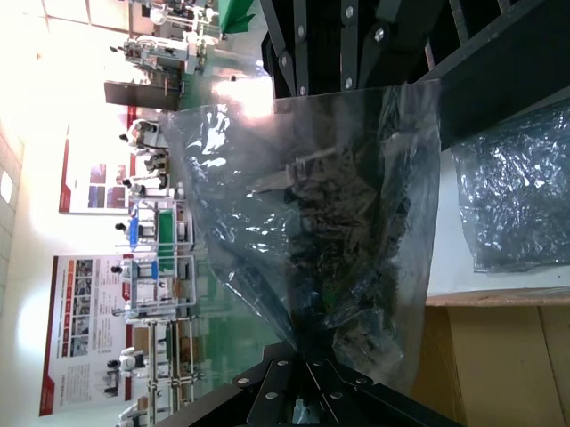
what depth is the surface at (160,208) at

644 centimetres from the camera.

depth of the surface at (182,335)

I'd estimate 598 centimetres.

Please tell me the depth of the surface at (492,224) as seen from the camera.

I'd estimate 40 centimetres.

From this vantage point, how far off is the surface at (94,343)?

624 centimetres.

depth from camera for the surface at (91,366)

About 615 centimetres.

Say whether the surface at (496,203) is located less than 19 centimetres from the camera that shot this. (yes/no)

No.

